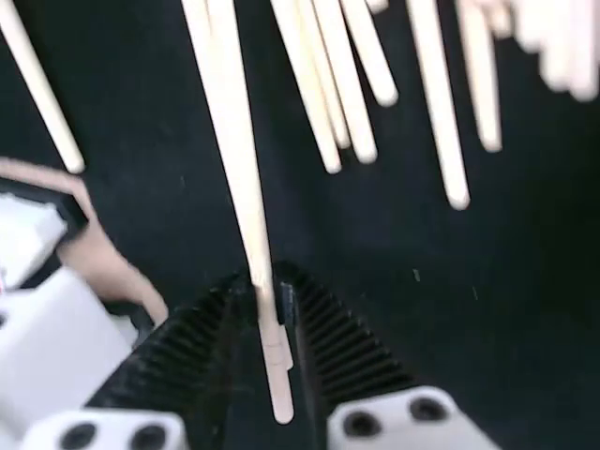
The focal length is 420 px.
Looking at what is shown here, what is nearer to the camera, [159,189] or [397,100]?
[397,100]

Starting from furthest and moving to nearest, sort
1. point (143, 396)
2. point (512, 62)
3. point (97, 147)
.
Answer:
point (97, 147) > point (512, 62) > point (143, 396)

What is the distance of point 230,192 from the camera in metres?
0.143

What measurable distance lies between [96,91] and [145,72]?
18mm

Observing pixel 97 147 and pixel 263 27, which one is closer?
pixel 263 27

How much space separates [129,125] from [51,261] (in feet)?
0.217

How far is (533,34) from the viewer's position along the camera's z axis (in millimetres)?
108

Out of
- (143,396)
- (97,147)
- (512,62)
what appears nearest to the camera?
(143,396)

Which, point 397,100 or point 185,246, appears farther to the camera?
point 185,246

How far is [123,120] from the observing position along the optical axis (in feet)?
0.442

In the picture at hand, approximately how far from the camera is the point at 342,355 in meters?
0.094

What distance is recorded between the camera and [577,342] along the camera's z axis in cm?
15.4

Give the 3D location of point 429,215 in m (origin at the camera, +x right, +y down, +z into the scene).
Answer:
(0.044, -0.001, 0.137)

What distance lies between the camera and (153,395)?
3.33 inches

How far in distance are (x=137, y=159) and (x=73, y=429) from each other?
0.089 metres

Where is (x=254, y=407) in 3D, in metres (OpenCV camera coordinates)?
(-0.018, 0.087, 0.197)

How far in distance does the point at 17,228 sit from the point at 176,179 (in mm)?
60

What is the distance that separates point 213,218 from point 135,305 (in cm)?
5.6

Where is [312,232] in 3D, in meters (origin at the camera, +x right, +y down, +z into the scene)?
(0.006, 0.005, 0.146)

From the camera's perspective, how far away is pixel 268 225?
147mm

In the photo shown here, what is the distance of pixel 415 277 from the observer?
0.149 meters

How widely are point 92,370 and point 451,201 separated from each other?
5.36 inches

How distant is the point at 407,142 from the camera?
12.7cm
